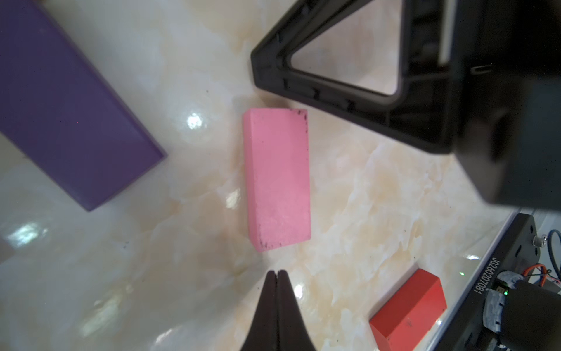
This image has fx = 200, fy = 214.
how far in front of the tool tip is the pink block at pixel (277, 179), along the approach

1.7cm.

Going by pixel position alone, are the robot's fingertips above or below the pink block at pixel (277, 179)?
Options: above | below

below

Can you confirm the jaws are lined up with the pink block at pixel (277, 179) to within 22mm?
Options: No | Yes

No

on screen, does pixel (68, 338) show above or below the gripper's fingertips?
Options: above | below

below

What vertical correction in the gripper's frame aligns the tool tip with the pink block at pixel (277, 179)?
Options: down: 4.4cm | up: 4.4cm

up: 4.4cm

